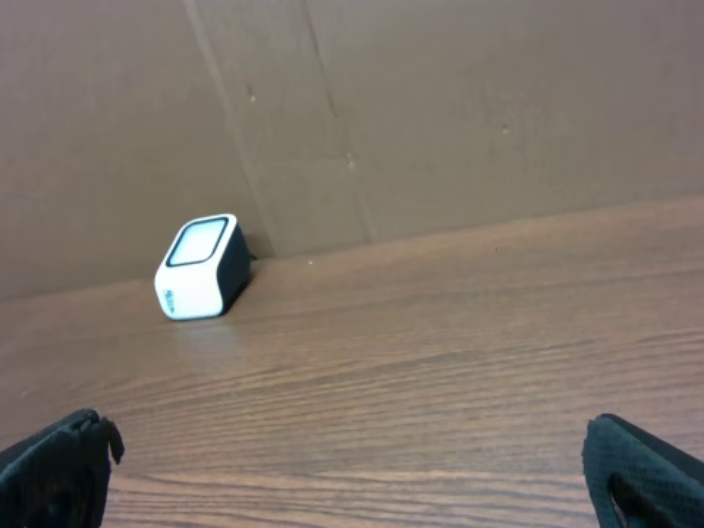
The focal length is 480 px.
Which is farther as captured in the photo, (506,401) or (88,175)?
(88,175)

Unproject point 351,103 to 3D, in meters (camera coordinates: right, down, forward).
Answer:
(-0.001, -0.197, 0.583)

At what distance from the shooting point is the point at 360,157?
2.011 feet

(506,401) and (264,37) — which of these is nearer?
(506,401)

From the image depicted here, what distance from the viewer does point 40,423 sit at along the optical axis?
0.48 metres

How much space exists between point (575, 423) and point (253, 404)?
0.843 feet

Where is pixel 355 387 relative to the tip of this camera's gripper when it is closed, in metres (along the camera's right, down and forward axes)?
(0.002, 0.069, 0.305)

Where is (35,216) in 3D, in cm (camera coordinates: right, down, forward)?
(-52.5, -7.9, 79.0)

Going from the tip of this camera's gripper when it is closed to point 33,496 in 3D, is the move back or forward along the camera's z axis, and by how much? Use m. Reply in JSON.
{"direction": "back", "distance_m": 0.021}

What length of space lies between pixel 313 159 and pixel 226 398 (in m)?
0.33

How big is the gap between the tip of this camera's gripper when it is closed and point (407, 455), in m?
0.25

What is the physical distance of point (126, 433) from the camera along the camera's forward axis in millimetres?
425

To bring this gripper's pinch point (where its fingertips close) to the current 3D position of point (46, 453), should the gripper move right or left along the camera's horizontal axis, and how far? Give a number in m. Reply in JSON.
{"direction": "left", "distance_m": 0.050}

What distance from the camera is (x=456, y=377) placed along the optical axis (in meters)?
0.38

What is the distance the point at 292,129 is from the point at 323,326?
0.885 feet

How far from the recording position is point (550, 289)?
449 mm

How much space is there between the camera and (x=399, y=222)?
642 mm

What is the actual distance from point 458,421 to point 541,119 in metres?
0.38

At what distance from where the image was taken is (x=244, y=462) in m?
0.36

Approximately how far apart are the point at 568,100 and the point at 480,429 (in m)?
0.39

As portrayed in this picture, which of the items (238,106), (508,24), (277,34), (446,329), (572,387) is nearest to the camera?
(572,387)

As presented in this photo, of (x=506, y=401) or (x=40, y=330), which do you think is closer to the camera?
(x=506, y=401)

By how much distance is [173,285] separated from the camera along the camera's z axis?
57.9 cm

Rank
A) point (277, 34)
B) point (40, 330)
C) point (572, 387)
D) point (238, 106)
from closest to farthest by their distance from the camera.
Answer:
1. point (572, 387)
2. point (277, 34)
3. point (238, 106)
4. point (40, 330)

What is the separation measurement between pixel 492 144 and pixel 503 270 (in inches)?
6.48

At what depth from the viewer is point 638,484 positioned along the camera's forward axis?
0.08 m

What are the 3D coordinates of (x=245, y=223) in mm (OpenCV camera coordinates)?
(-155, -59, 700)
